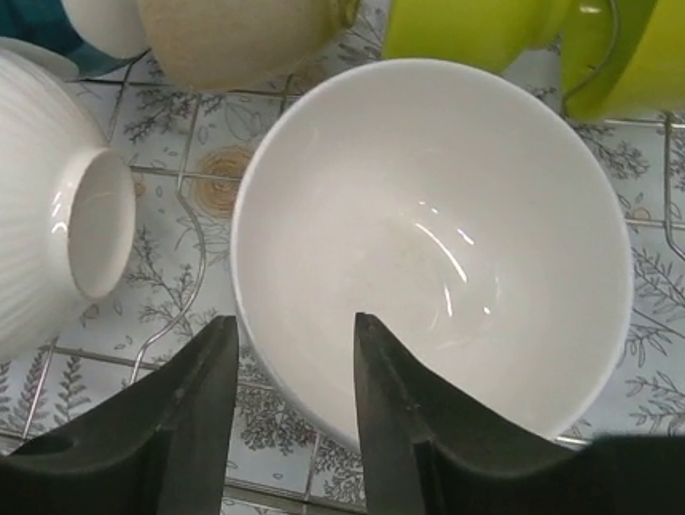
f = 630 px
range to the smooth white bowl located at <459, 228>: 0.21 m
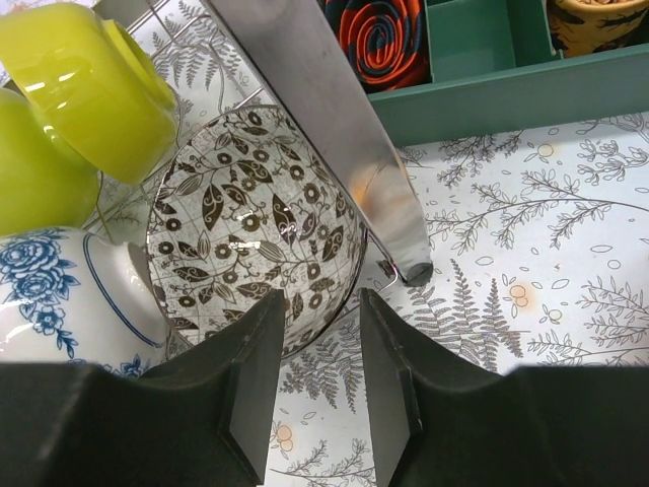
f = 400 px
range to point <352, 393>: 0.26 m
